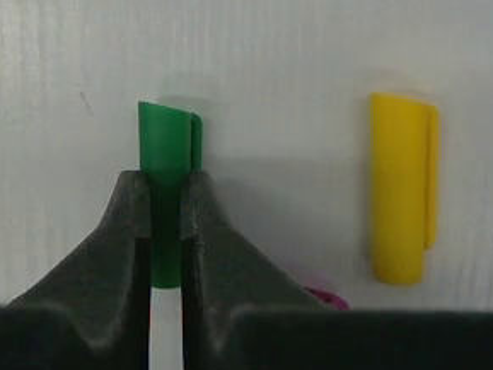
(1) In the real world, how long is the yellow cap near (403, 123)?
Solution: About 40 millimeters.
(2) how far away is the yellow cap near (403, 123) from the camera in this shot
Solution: About 137 millimeters.
